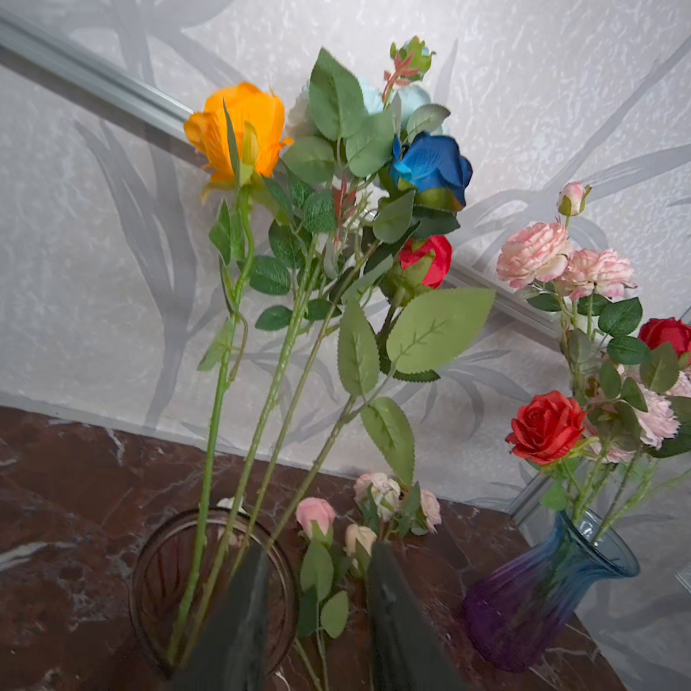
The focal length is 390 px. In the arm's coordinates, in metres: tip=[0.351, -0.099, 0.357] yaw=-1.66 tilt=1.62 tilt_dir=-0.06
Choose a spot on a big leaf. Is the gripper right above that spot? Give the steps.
Big leaf: pixel (440, 322)
Going straight down, the gripper lands: below the picture
Error right in the picture ≈ 0.071 m
Error up in the picture ≈ 0.159 m
Picture right, in the arm's axes = (cos(yaw), sin(yaw)) = (cos(-1.66), sin(-1.66)) = (-0.089, -0.996)
Picture up, in the arm's axes = (-sin(yaw), cos(yaw)) = (0.996, -0.089)
Move = error right × picture right + error up × picture up = 0.071 × (-0.089, -0.996) + 0.159 × (0.996, -0.089) = (0.152, -0.085) m
Target = tip + move = (0.351, -0.099) + (0.152, -0.085) = (0.503, -0.184) m
Length of the move = √(0.152² + (-0.085)²) = 0.174 m
Lined up (within 0.02 m)? 0.174 ≥ 0.02, so no
